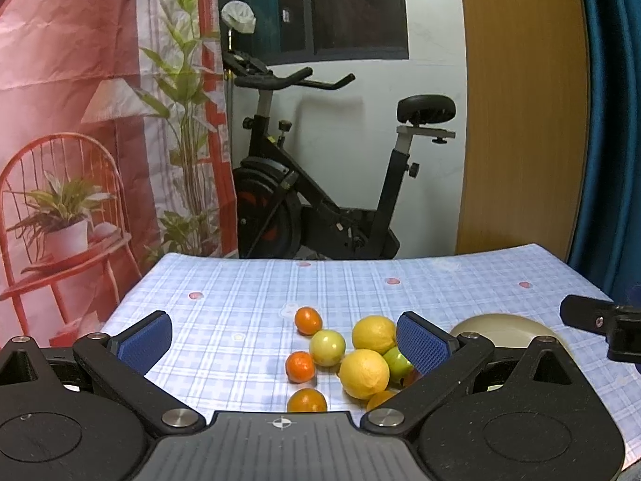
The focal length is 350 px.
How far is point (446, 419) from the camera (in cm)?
5.5
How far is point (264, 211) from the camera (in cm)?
145.2
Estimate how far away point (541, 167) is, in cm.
64.1
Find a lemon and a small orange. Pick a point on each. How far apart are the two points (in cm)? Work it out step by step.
Lemon: pixel (363, 372), depth ≈ 34.6 cm
Small orange: pixel (301, 368), depth ≈ 38.2 cm
Difference across the image ≈ 6.5 cm
Depth difference = 38.2 - 34.6 = 3.6 cm
Distance = √(difference across the image² + depth difference²) = √(6.5² + 3.6²) = 7.4 cm
